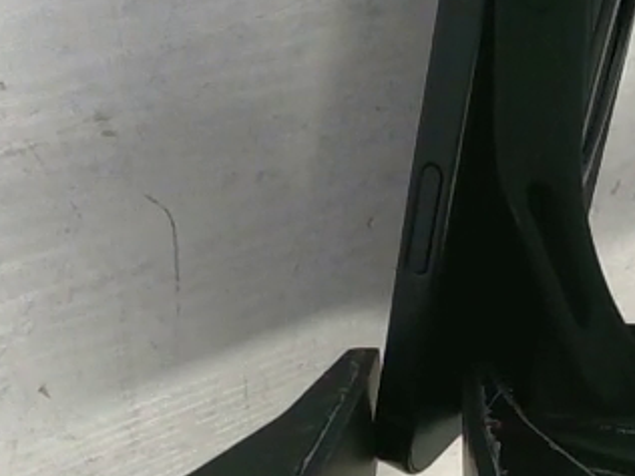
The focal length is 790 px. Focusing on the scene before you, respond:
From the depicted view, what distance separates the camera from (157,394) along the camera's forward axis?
0.168m

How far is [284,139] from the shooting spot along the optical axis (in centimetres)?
15.5

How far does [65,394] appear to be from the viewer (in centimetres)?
16.1

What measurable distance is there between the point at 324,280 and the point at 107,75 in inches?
2.30

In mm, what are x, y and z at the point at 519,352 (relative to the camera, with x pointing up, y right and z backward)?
(-19, 34, -128)

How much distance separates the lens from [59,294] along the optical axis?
0.503 ft

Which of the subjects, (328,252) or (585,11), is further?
(328,252)

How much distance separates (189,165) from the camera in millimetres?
152

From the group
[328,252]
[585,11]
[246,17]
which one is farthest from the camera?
[328,252]

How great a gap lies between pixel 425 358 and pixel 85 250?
0.217 feet

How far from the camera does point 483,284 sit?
0.128 metres

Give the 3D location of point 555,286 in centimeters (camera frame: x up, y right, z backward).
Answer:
(-0.7, 3.3, -10.7)

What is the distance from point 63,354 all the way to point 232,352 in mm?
32

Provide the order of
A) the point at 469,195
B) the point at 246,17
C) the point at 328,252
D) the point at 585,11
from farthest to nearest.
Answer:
1. the point at 328,252
2. the point at 246,17
3. the point at 469,195
4. the point at 585,11

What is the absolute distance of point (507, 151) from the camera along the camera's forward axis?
0.342 feet

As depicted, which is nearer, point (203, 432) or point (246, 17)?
point (246, 17)

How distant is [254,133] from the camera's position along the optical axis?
6.02 inches

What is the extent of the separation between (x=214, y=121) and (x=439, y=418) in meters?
0.067

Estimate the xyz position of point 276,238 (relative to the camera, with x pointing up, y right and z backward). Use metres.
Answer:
(0.000, -0.008, -0.162)

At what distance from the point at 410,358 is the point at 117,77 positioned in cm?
6.9

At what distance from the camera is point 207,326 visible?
165 millimetres

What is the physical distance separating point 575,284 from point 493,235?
0.021m

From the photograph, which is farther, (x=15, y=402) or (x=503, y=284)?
(x=15, y=402)
